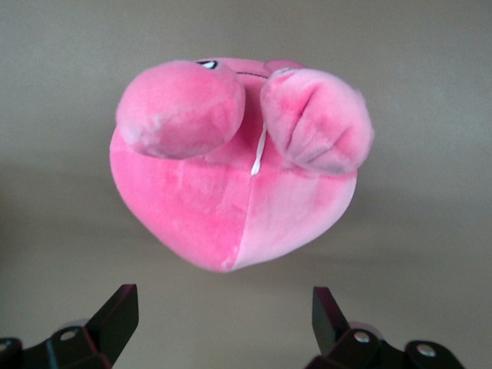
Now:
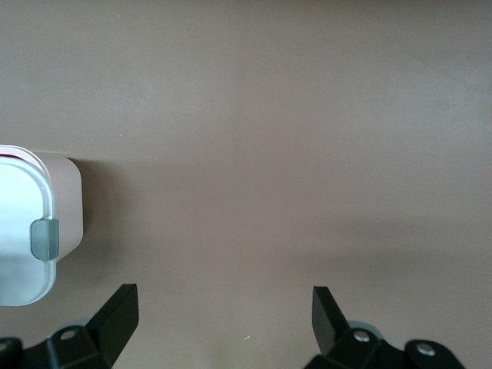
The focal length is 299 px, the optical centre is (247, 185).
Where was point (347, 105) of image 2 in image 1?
[443, 99]
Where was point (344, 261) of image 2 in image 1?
out of view
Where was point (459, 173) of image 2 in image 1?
out of view
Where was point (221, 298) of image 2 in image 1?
out of view
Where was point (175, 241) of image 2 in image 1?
hidden
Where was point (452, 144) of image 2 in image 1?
out of view
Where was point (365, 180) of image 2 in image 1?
[454, 241]
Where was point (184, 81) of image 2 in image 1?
[125, 15]
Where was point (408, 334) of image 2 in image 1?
out of view
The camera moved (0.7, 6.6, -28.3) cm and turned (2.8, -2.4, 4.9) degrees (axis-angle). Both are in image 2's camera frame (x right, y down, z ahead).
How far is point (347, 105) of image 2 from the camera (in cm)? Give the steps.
In image 1: (443, 99)
Lens distortion: small
Corrected for the turn = (443, 99) rotated by (-2.8, 2.4, -4.9) degrees = (451, 95)
Parallax in x = 451 − 347 = 104 px
Pixels from centre = 451 − 247 = 204 px
Depth = (focal length × move right − pixels from centre × move ahead) ÷ parallax = (299 × 0.7 − 204 × (-28.3)) ÷ 104 = (209.3 − (-5773.2)) ÷ 104 = 5982.5 ÷ 104 = 57.5 cm
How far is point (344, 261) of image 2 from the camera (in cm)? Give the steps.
In image 1: out of view, so can't triangulate
Depth ≈ 60.9 cm
